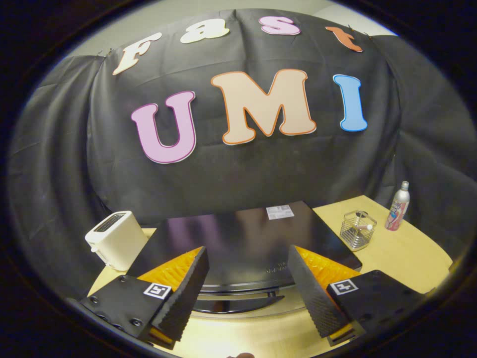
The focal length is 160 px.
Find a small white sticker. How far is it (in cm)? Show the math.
Position in the image: (279, 212)
Opposite edges: (267, 214), (291, 210)
Apparent span = sqrt((291 - 267)^2 + (214 - 210)^2) = 24 px
Actual span ≈ 4.7 cm
Distance from the camera = focal length * actual span / apparent span = 160 * 4.7 / 24 = 31.3 cm
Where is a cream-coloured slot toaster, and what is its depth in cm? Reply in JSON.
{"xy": [116, 238], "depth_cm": 33.0}
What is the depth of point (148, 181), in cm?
59.3
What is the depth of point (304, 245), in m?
0.199
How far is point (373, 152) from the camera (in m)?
0.599
